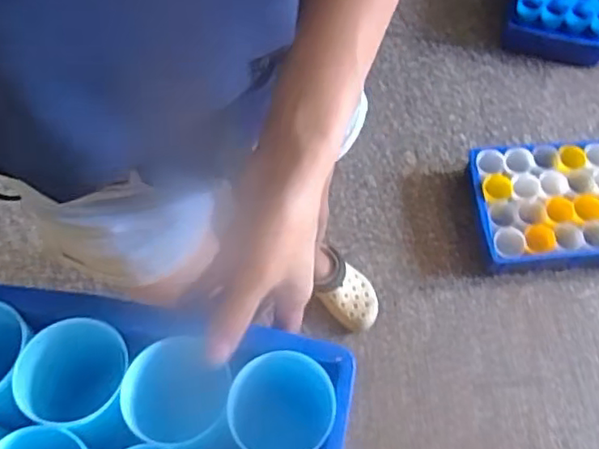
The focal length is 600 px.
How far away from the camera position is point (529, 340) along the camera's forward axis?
1.214 metres

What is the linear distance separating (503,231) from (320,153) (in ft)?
3.049

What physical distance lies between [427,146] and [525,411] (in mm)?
605

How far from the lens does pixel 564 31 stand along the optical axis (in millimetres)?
1339

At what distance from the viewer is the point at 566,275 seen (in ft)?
4.029

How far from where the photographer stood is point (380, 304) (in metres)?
1.265

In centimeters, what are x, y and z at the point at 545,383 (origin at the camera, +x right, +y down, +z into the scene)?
(48.7, 31.1, 117.5)

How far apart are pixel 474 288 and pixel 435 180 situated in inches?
10.40

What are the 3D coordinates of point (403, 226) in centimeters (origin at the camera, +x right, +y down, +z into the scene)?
(23.1, 0.2, 131.2)

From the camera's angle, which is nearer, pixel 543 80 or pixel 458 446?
pixel 458 446

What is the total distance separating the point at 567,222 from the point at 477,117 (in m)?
0.354

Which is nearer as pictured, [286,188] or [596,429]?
[286,188]

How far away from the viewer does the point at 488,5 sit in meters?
1.544

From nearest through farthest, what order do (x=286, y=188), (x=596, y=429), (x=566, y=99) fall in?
1. (x=286, y=188)
2. (x=596, y=429)
3. (x=566, y=99)

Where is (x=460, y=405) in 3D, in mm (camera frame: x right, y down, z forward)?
(316, 350, 1178)

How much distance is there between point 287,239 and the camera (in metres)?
0.345

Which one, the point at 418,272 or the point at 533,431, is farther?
the point at 418,272

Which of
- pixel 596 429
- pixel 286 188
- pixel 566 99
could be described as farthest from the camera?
pixel 566 99

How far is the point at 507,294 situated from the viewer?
1.231 metres

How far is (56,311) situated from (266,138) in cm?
18.3

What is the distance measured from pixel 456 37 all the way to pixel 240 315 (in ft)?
4.502

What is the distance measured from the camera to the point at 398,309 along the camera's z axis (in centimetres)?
125.4

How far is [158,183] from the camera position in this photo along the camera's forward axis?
1.453 ft
